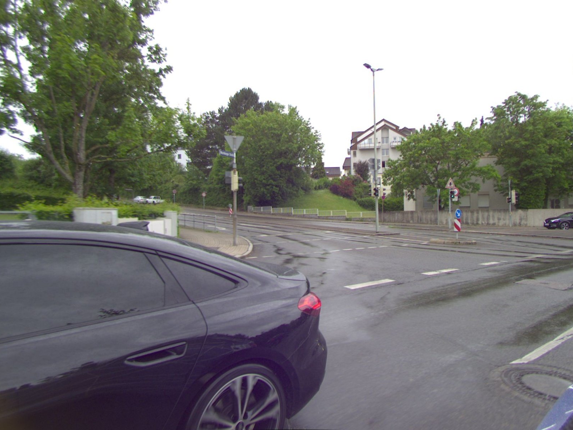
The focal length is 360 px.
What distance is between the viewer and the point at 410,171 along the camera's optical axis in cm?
3771

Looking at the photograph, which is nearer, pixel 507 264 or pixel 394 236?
pixel 507 264

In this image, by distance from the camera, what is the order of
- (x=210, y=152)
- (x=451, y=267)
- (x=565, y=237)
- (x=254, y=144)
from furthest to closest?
(x=210, y=152) > (x=254, y=144) > (x=565, y=237) > (x=451, y=267)

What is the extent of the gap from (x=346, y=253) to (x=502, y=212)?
30017 mm

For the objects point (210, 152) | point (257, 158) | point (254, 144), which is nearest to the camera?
point (257, 158)

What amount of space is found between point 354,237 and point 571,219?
893 inches

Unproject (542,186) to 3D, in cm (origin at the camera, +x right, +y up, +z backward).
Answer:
(2587, 273, -3536)

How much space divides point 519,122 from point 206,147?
176 ft

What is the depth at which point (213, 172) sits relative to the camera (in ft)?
195

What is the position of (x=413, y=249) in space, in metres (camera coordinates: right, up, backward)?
(5.04, -1.30, -13.97)

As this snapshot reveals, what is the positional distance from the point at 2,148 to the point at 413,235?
29.8m

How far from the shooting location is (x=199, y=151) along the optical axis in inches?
2651

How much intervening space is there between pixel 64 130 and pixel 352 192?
2060 inches

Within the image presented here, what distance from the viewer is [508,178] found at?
3741 cm

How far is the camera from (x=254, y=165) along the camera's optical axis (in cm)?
4932

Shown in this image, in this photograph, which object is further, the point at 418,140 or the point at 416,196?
the point at 416,196

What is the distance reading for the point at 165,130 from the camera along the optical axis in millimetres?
15640

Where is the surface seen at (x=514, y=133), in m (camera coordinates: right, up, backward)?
(25.33, 8.74, -38.71)

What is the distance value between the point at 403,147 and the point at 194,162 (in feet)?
150

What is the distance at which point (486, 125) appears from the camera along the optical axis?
40.6 m

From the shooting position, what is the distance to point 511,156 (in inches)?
1427

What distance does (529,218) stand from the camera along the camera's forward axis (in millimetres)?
34907

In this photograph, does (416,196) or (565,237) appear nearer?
(565,237)
